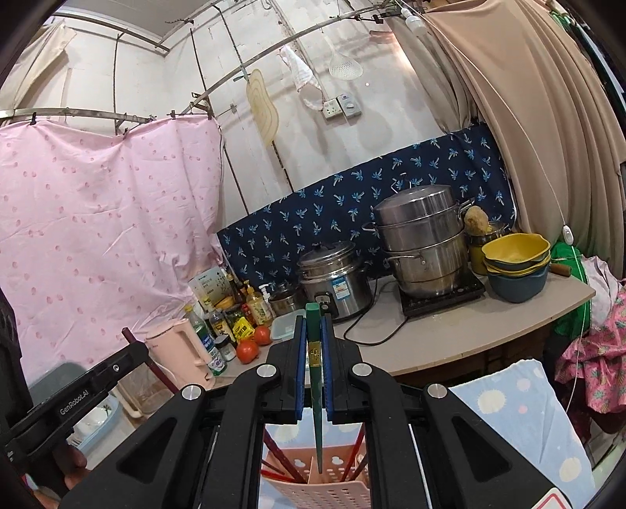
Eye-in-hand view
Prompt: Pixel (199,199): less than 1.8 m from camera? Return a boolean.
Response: true

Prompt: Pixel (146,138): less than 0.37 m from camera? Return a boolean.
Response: false

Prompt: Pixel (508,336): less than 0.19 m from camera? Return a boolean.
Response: false

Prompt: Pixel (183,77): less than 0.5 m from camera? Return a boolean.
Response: false

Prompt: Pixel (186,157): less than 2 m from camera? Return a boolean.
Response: true

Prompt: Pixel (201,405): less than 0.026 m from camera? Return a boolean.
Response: false

